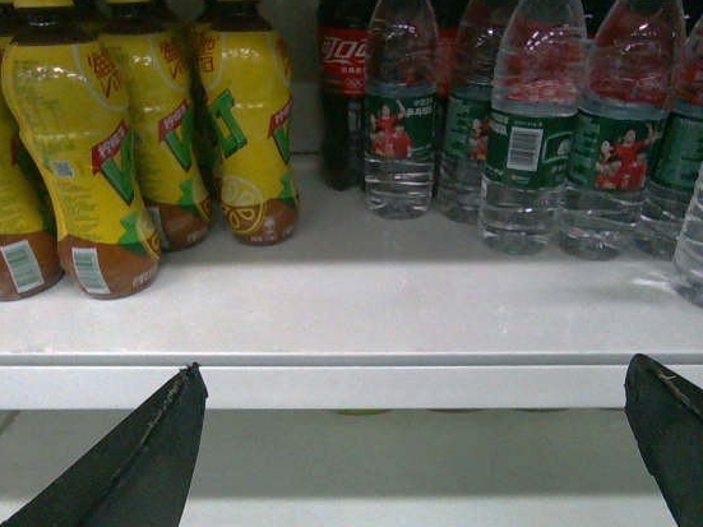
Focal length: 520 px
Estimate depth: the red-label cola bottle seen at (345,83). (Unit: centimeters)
48.6

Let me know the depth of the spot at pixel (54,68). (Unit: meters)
0.294

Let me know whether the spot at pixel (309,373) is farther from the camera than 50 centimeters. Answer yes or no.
no

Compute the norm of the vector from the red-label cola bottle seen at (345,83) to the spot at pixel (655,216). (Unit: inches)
11.6

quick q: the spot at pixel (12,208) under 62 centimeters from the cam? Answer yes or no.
yes

